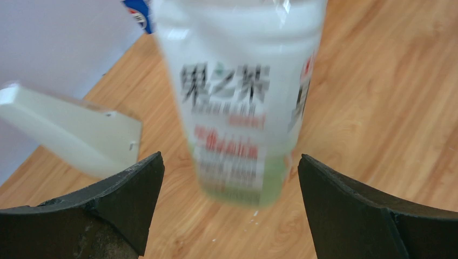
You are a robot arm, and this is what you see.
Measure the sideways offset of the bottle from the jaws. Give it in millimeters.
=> 4 right
